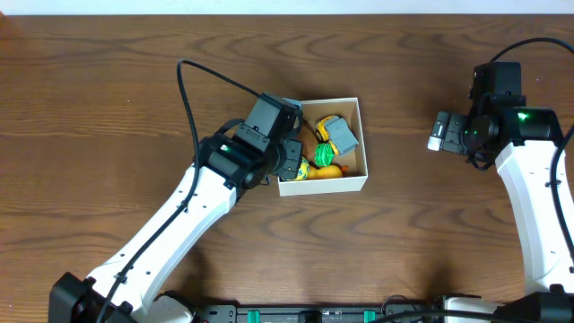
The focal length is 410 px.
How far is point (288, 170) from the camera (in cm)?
67.0
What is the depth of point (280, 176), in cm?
67.6
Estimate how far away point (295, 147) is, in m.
0.66
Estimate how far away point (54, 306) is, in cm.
40.0
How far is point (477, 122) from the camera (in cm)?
54.9
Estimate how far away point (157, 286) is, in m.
0.44
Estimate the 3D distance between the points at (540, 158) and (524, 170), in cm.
2.5
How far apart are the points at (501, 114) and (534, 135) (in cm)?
4.4
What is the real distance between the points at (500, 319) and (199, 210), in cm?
36.8
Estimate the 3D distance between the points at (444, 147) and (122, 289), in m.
0.54
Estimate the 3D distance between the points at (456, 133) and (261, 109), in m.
0.35
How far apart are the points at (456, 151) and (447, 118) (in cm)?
6.2
